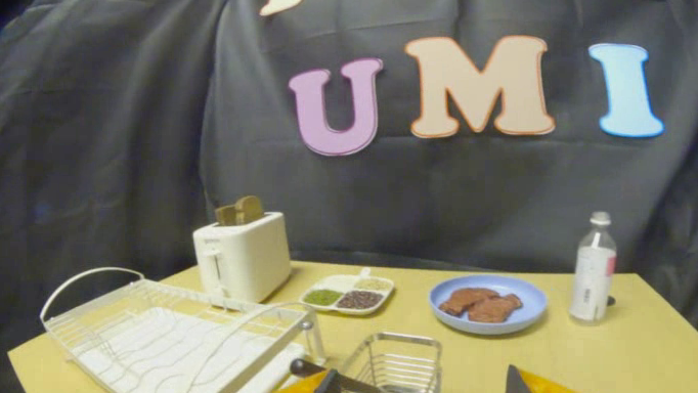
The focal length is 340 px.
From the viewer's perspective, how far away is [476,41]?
76.7 centimetres

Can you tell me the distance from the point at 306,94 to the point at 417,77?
0.34 m

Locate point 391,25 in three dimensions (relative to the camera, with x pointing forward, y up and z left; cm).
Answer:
(86.0, 58.2, -8.8)

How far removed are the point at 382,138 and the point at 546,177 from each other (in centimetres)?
45.0

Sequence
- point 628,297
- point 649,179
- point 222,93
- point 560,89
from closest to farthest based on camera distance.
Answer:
1. point 628,297
2. point 649,179
3. point 560,89
4. point 222,93

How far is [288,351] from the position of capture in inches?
15.37

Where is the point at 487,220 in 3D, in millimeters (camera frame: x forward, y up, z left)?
(814, -66, -357)

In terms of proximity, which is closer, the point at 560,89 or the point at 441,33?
the point at 560,89

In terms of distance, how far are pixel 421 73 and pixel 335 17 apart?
38.1cm

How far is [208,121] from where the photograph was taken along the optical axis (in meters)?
1.17

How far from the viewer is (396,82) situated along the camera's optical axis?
2.869 feet

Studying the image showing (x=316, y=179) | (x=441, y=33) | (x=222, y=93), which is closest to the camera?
(x=441, y=33)

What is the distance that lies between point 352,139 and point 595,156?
2.141ft

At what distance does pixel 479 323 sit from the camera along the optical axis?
42.9 centimetres

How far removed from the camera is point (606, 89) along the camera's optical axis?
626 millimetres

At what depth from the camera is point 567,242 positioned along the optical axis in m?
0.70

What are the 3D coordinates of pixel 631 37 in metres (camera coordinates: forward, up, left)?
(0.561, 0.557, -0.698)

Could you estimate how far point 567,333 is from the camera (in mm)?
393

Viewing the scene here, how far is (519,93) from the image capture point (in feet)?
2.42

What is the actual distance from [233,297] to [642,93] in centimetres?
109.3

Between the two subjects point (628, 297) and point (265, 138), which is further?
point (265, 138)

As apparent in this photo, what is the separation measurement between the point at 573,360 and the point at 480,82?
755 millimetres

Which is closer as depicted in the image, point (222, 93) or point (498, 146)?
point (498, 146)
